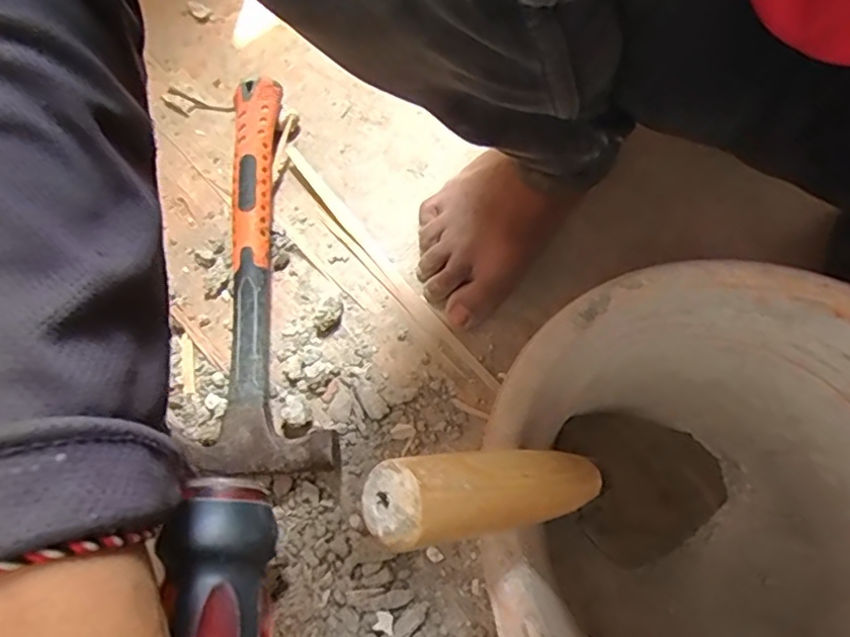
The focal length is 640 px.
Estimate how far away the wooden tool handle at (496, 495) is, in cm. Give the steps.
Endpoints: (362, 516), (596, 466)
Actual size ≈ 9.5 cm
Size in pixels = √((596 − 362)² + (516 − 466)²) = 239 px
Depth = focal length × actual size ÷ size in pixels = 640 × 9.5 ÷ 239 = 25.4 cm
